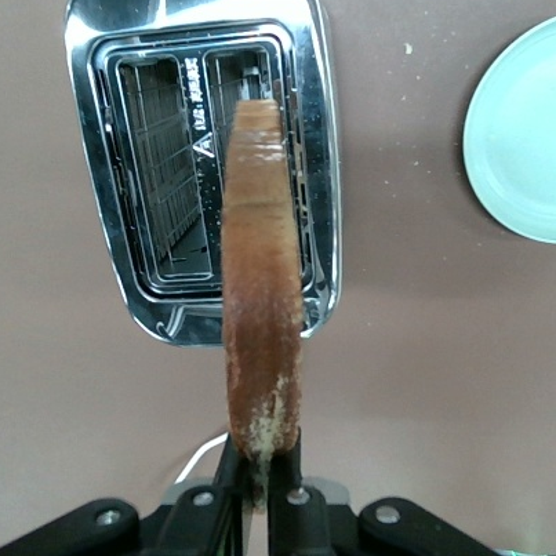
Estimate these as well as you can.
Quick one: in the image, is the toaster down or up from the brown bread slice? Up
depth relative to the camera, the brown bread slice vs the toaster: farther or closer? Closer
